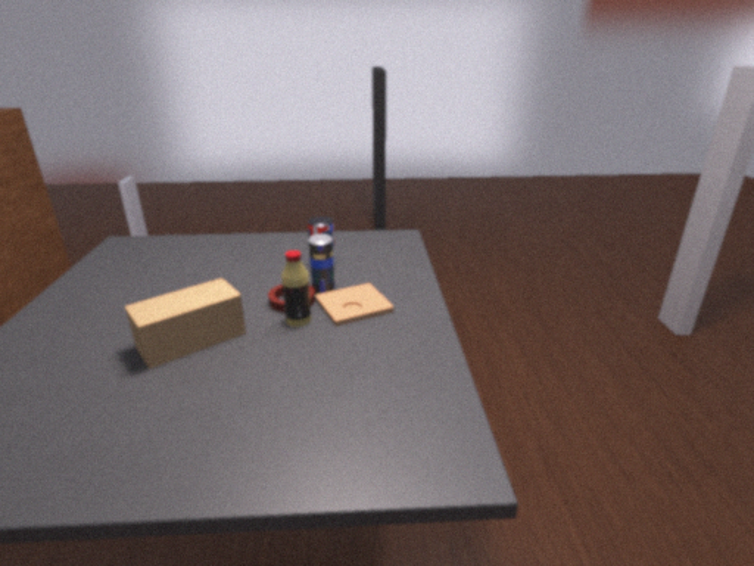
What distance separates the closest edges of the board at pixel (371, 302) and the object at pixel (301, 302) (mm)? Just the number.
33
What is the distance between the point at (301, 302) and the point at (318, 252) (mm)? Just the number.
139
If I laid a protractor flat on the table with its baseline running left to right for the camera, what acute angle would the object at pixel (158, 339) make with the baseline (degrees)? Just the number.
38
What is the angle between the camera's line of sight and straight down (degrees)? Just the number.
63
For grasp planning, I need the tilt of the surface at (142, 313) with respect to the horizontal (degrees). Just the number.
1
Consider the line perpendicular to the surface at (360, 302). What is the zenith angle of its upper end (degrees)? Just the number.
5
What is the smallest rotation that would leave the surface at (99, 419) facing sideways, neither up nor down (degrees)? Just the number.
90
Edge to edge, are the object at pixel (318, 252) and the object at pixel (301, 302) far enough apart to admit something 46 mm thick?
yes
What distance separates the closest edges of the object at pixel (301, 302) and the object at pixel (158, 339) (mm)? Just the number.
84
